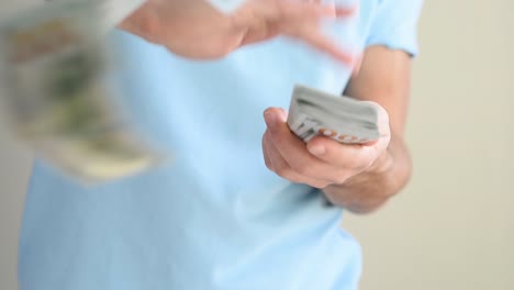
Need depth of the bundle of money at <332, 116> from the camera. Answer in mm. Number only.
852

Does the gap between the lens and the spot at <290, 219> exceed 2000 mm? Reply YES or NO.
NO

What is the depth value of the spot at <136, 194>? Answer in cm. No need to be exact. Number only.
107

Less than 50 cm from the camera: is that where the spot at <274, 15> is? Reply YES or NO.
NO

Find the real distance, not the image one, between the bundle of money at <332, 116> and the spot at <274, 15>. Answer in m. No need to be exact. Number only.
0.10

